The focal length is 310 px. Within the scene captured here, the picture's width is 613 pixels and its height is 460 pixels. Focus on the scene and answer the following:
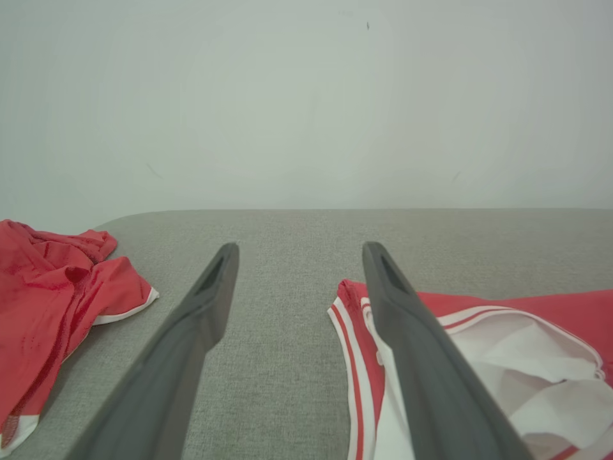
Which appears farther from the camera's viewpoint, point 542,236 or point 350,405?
point 542,236

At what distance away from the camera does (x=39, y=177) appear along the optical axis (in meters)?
0.601

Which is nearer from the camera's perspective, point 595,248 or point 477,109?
point 595,248

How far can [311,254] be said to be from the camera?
12.96 inches

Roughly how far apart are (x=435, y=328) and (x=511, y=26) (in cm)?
60.7

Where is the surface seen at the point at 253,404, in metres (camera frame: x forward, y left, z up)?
(0.189, 0.034, -0.111)

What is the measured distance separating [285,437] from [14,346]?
0.630 ft

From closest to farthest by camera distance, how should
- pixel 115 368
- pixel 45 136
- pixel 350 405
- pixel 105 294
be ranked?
pixel 350 405, pixel 115 368, pixel 105 294, pixel 45 136

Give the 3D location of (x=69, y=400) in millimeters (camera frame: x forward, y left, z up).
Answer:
(192, 163, -116)

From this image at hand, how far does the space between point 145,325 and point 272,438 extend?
0.471 ft

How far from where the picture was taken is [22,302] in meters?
0.222

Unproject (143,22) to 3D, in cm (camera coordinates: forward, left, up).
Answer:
(49.1, 26.5, 34.0)

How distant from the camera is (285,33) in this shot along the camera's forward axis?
496mm

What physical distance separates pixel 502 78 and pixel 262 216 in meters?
0.460

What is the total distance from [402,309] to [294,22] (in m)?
0.539

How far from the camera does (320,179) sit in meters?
0.595

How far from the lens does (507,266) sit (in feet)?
1.003

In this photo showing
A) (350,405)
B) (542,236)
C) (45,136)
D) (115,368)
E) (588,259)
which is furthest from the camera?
(45,136)

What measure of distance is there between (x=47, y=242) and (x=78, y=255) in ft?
0.091

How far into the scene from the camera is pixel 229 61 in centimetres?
51.4

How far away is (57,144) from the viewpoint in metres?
0.573

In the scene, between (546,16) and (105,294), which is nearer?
(105,294)

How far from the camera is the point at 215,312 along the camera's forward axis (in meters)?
0.081
